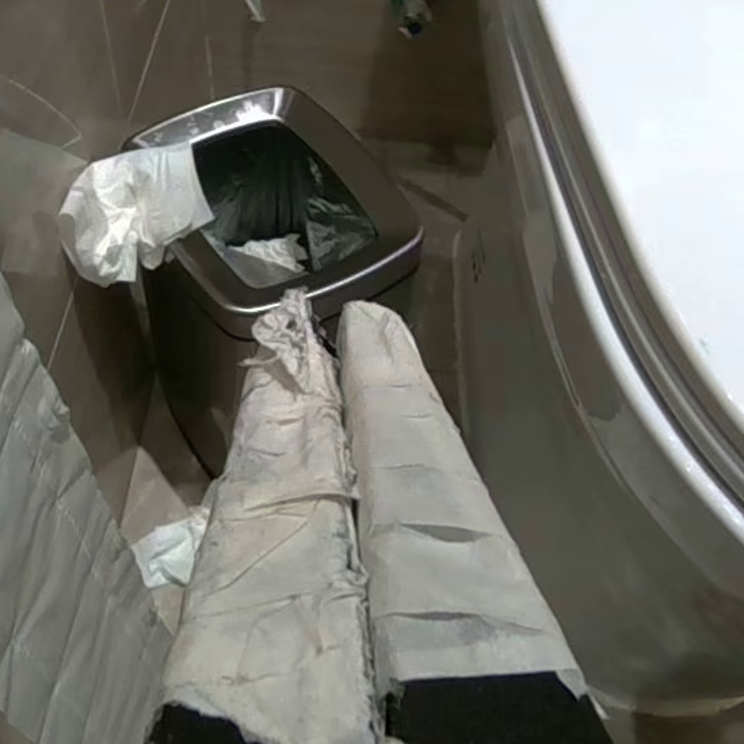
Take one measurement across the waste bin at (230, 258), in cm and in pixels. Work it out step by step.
Physical span ≈ 22.1 cm
Edge pixels: (150, 326), (362, 147)
Span in pixels = sqrt((362 - 150)^2 + (326 - 147)^2) = 277 px
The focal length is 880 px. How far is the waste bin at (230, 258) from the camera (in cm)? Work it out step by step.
Distance = focal length * physical span / span in pixels = 880 * 22.1 / 277 = 70.2 cm
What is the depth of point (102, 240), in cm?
62.6
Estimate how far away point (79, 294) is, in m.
0.664
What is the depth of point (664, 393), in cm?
40.0
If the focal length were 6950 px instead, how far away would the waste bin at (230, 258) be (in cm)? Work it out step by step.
Distance = focal length * physical span / span in pixels = 6950 * 22.1 / 277 = 554.5 cm
